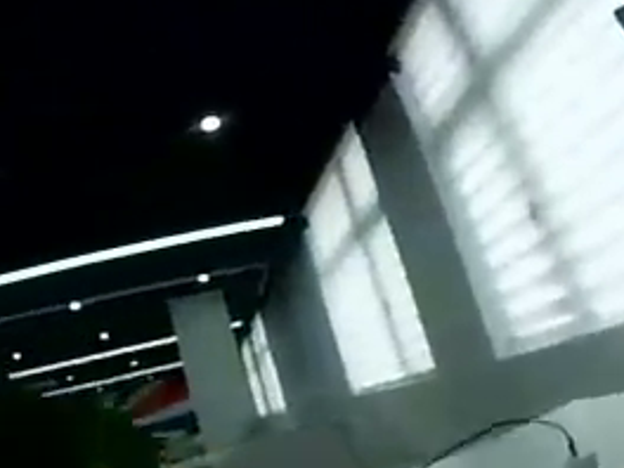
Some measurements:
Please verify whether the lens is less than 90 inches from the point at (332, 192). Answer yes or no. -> No.
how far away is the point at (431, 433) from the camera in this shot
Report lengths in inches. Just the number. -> 113.2
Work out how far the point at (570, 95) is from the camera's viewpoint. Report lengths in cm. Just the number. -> 159.9
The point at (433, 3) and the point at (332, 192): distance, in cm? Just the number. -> 193.6
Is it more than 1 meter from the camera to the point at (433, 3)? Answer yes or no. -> Yes.
